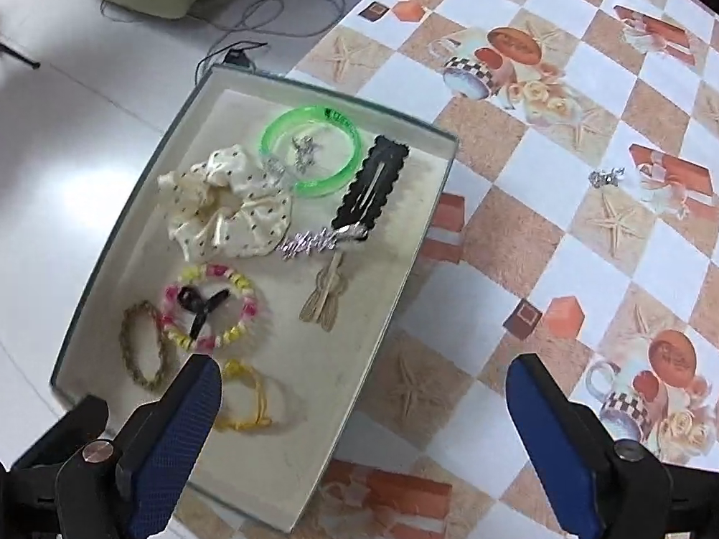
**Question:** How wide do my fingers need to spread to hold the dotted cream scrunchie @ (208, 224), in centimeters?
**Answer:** 8.9

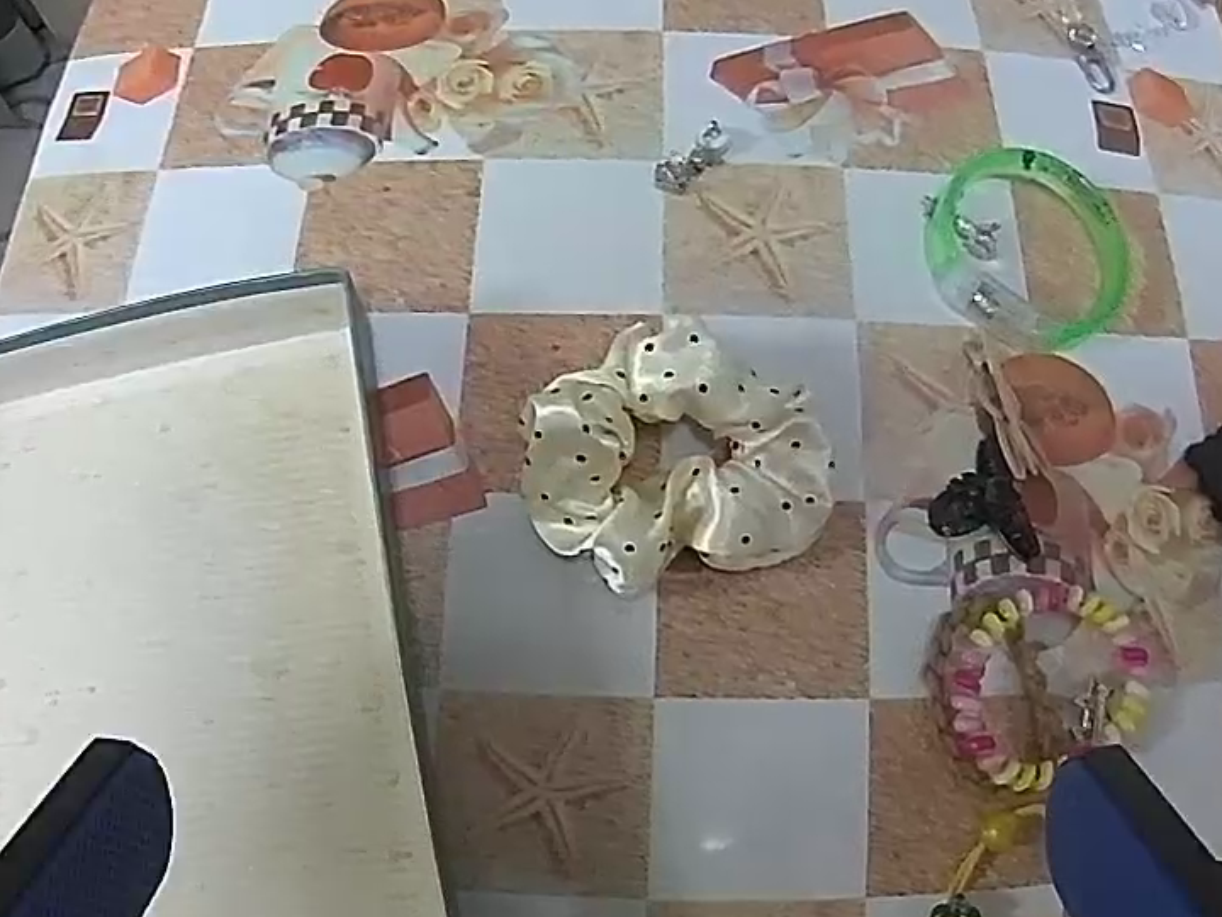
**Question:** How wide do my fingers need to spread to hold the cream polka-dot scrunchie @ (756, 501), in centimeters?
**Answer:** 9.5

